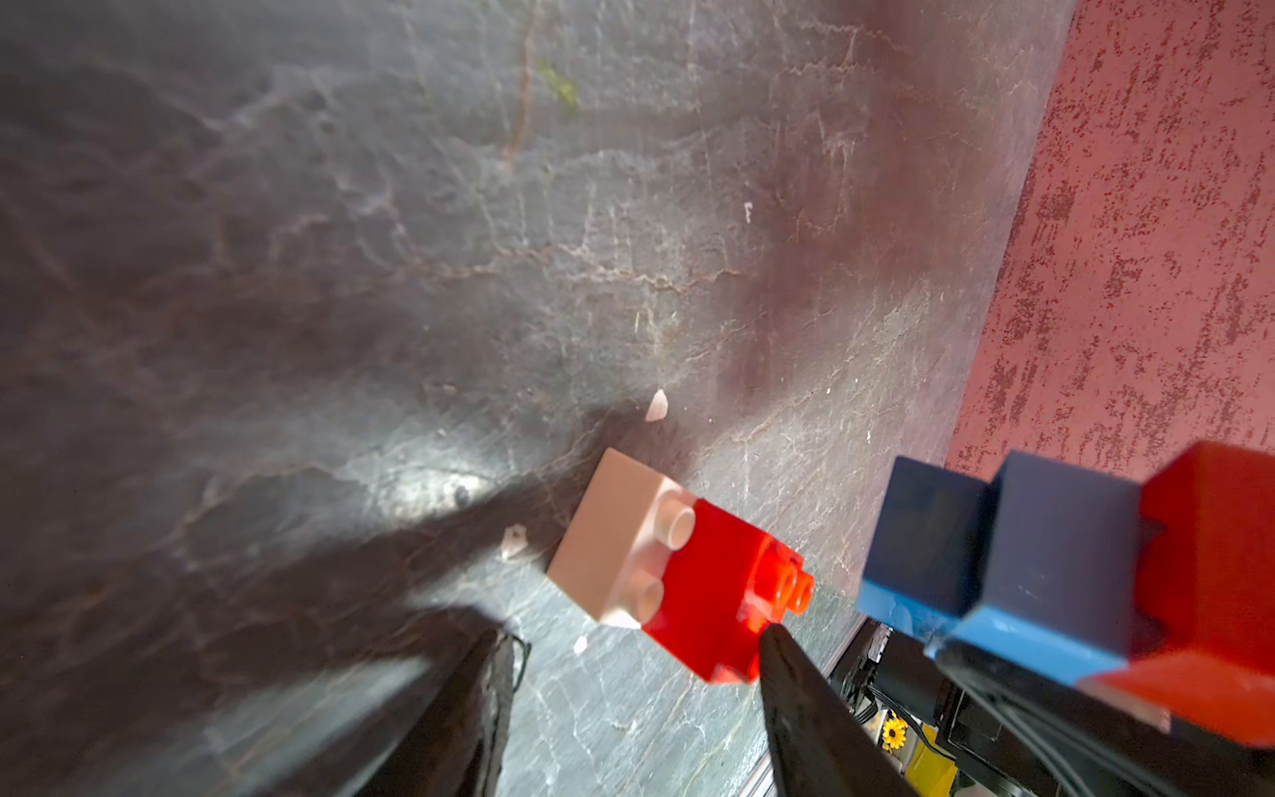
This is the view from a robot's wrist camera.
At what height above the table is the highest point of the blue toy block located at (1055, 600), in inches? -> 3.6 inches
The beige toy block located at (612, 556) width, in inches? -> 0.9 inches
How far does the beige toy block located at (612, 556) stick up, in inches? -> 0.9 inches
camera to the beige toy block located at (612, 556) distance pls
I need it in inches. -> 3.8 inches
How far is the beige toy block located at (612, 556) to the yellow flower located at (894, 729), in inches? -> 17.7 inches
